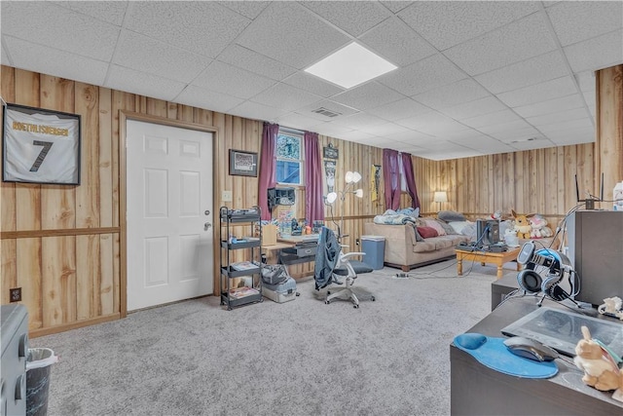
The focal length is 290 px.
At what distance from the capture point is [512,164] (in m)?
6.90

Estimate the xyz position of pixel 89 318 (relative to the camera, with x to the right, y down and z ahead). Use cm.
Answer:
(-220, 109, 287)

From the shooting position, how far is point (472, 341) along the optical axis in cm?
83

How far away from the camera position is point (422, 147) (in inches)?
243

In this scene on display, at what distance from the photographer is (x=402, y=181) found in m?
6.80

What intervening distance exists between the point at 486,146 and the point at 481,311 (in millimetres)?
4225

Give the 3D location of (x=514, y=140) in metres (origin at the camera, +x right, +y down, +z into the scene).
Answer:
(3.89, -1.29, 5.57)

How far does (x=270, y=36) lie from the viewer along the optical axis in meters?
2.11

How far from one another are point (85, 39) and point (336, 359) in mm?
2994

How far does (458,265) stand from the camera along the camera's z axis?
474 centimetres

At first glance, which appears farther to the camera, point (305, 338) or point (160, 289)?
point (160, 289)

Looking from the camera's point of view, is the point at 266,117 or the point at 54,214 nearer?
the point at 54,214

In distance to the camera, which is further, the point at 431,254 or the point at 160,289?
the point at 431,254

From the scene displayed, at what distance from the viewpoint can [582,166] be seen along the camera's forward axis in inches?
236

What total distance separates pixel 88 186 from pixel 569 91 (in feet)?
16.8

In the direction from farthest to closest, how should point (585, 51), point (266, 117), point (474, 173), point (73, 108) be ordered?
point (474, 173), point (266, 117), point (73, 108), point (585, 51)

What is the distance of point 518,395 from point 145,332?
9.61 feet

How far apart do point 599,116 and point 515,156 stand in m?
4.68

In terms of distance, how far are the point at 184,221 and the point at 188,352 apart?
5.53 ft

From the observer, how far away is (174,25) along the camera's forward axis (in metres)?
1.98

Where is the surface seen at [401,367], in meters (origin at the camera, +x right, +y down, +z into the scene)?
(0.64, 1.14, 2.08)

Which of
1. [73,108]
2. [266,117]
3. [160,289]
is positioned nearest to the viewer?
[73,108]

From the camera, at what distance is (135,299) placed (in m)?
3.22
